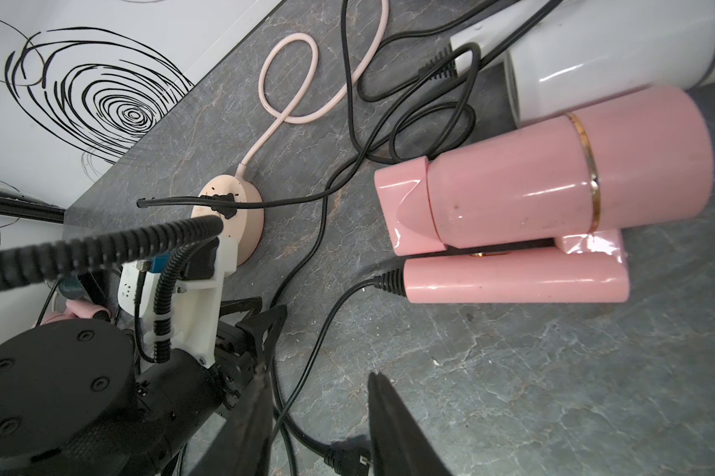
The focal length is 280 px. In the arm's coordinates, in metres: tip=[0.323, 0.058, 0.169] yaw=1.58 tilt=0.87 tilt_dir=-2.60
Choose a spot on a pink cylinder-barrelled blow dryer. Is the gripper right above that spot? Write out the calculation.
Pink cylinder-barrelled blow dryer: pixel (534, 179)
Going straight down, the gripper lands at: (423, 342)
Offset right in the image ~ 0.080 m
Offset up in the image ~ 0.090 m
Image right, in the arm's axes = (cos(yaw), sin(yaw)) = (cos(1.58), sin(1.58)) = (-0.009, 1.000)
Image up, in the arm's axes = (-sin(yaw), cos(yaw)) = (-1.000, -0.009)
Move = offset right * image right + offset up * image up = 0.080 * (-0.009, 1.000) + 0.090 * (-1.000, -0.009) = (-0.091, 0.079) m
Goal = tip + move = (0.323, 0.058) + (-0.091, 0.079) = (0.232, 0.137) m
Length of the move = sqrt((-0.091)**2 + 0.079**2) = 0.121 m
Lined up (within 0.02 m)? 0.121 >= 0.02, so no
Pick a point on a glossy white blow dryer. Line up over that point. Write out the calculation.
Glossy white blow dryer: pixel (620, 52)
Going straight down, the gripper lands at: (423, 342)
Offset right in the image ~ 0.124 m
Offset up in the image ~ 0.147 m
Image right, in the arm's axes = (cos(yaw), sin(yaw)) = (cos(1.58), sin(1.58)) = (-0.009, 1.000)
Image up, in the arm's axes = (-sin(yaw), cos(yaw)) = (-1.000, -0.009)
Move = offset right * image right + offset up * image up = 0.124 * (-0.009, 1.000) + 0.147 * (-1.000, -0.009) = (-0.148, 0.123) m
Goal = tip + move = (0.323, 0.058) + (-0.148, 0.123) = (0.175, 0.181) m
Length of the move = sqrt((-0.148)**2 + 0.123**2) = 0.192 m
Lined up to begin with (within 0.02 m)? 0.192 >= 0.02, so no
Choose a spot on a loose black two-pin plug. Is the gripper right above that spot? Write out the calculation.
Loose black two-pin plug: pixel (345, 457)
Going straight down, the gripper lands at: (423, 342)
Offset right in the image ~ -0.069 m
Offset up in the image ~ -0.088 m
Image right, in the arm's axes = (cos(yaw), sin(yaw)) = (cos(1.58), sin(1.58)) = (-0.009, 1.000)
Image up, in the arm's axes = (-sin(yaw), cos(yaw)) = (-1.000, -0.009)
Move = offset right * image right + offset up * image up = -0.069 * (-0.009, 1.000) + (-0.088) * (-1.000, -0.009) = (0.089, -0.068) m
Goal = tip + move = (0.323, 0.058) + (0.089, -0.068) = (0.412, -0.010) m
Length of the move = sqrt(0.089**2 + (-0.068)**2) = 0.112 m
Lined up (within 0.02 m)? 0.112 >= 0.02, so no
